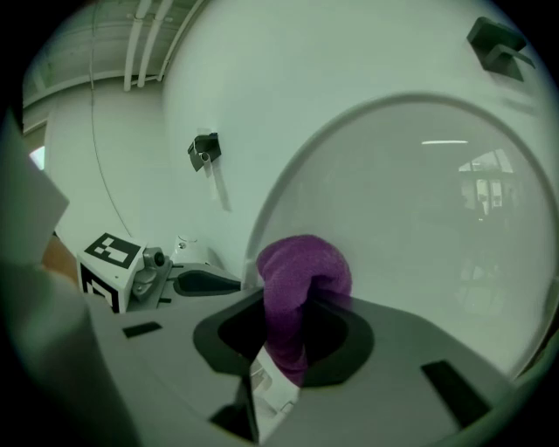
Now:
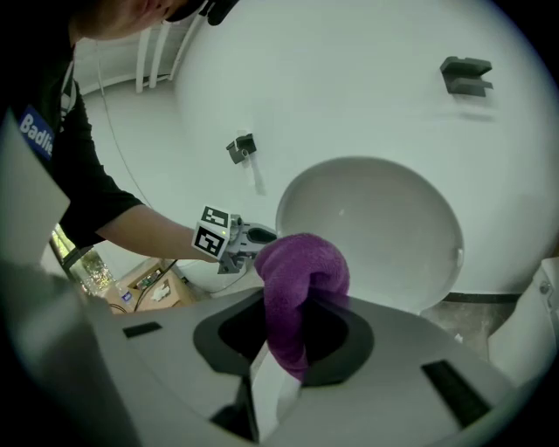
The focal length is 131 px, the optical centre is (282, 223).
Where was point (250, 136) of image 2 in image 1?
[214, 136]
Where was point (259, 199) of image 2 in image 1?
[226, 217]
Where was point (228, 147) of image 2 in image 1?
[189, 151]
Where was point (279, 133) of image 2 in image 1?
[246, 128]
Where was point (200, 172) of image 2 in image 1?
[175, 181]
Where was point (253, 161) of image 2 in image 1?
[217, 168]
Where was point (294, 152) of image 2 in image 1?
[264, 153]
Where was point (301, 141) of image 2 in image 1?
[274, 137]
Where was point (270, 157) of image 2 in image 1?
[235, 163]
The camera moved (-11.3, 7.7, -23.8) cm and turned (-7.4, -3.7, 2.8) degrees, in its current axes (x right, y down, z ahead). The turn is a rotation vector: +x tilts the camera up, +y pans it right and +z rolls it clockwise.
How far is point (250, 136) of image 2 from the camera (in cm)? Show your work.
In image 1: (214, 136)
Lens distortion: too large to triangulate
Depth ≈ 71.7 cm
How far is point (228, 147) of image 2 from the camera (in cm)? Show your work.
In image 1: (189, 151)
Lens distortion: too large to triangulate
Depth ≈ 76.6 cm
